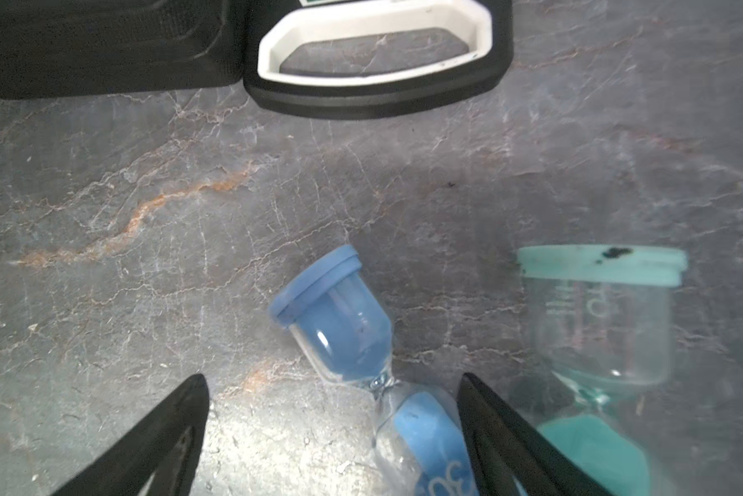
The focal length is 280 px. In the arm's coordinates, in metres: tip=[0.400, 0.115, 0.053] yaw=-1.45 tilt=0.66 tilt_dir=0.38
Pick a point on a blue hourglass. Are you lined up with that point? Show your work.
Blue hourglass: at (339, 323)
Where the gripper would land if lowered straight down: (343, 383)
Offset right in the image: about 0.000 m
Offset up in the image: about 0.022 m
Image right, in the arm's axes = (cos(yaw), sin(yaw)) = (cos(-1.45), sin(-1.45)) = (0.121, -0.993)
Image up, in the arm's axes = (-sin(yaw), cos(yaw)) = (0.993, 0.121)
Move = offset right * image right + offset up * image up = 0.000 * (0.121, -0.993) + 0.022 * (0.993, 0.121) = (0.022, 0.003) m
New position = tip + move = (0.400, 0.115) + (0.022, 0.003) = (0.422, 0.118) m
Length of the move = sqrt(0.022^2 + 0.003^2) = 0.022 m
Lined up (within 0.02 m)? 0.022 >= 0.02, so no
